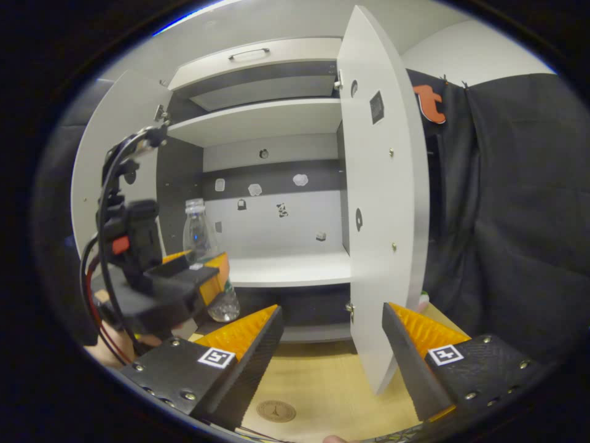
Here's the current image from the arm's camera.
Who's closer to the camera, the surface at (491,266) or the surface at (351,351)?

The closer one is the surface at (351,351).

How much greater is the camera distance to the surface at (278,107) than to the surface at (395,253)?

It's 23.7 cm farther away.

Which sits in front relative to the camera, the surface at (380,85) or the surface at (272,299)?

That would be the surface at (380,85).

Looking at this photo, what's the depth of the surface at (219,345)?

The depth is 8.5 cm.

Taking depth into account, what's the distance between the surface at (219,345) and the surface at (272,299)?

Approximately 63.2 cm.

